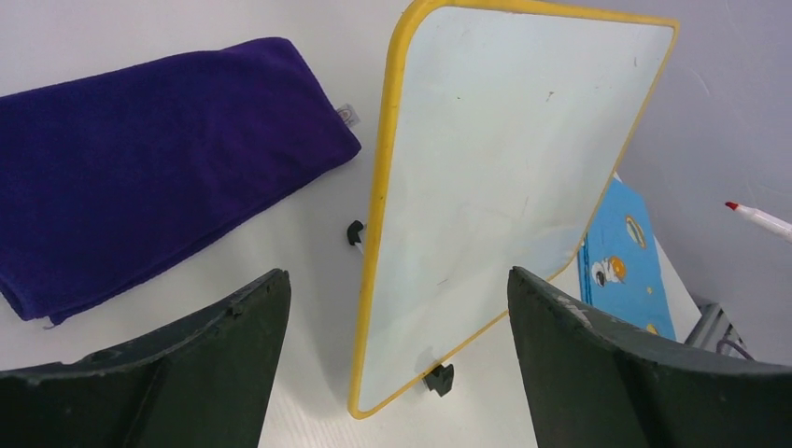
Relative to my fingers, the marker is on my right.
